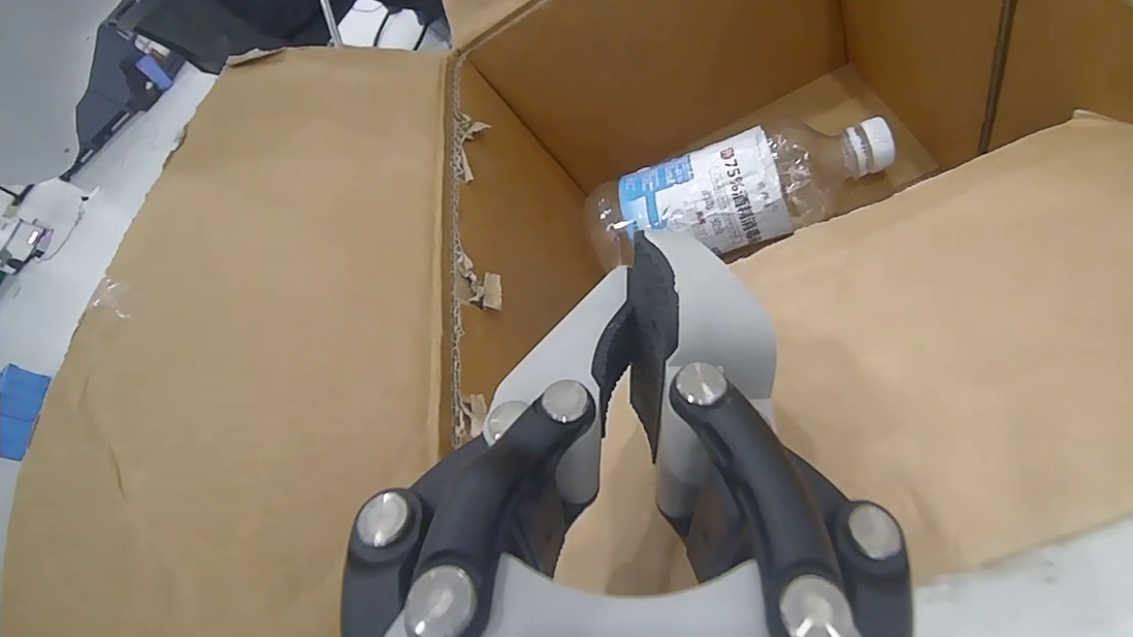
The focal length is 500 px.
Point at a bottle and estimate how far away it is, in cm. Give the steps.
Pixel: (770, 181)
Edge pixels: (593, 247), (892, 135)
Apparent size = √((892 − 593)² + (247 − 135)²) = 319 px
Actual size ≈ 18.4 cm
Depth = focal length × actual size / apparent size = 500 × 18.4 / 319 = 28.8 cm
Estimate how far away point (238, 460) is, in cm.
14.0
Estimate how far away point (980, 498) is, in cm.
8.7
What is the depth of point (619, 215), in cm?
29.7
